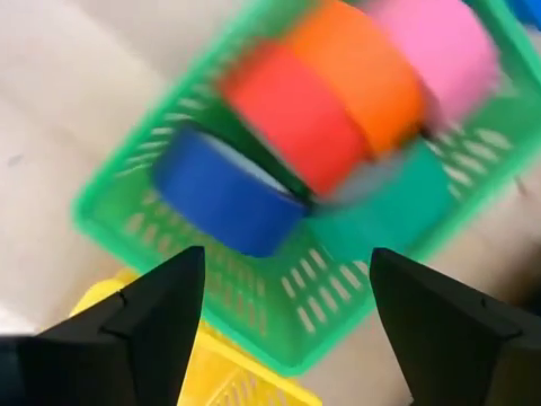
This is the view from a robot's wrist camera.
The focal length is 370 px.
the red tape roll seen at (x=290, y=108)_width:
1 inch
the red tape roll seen at (x=290, y=108) overall length:
2 inches
depth at the red tape roll seen at (x=290, y=108):
5 inches
more remote of the blue tape roll seen at (x=225, y=195) and the green basket seen at (x=287, y=300):
The green basket
the pink tape roll seen at (x=433, y=27) camera range:
5 inches
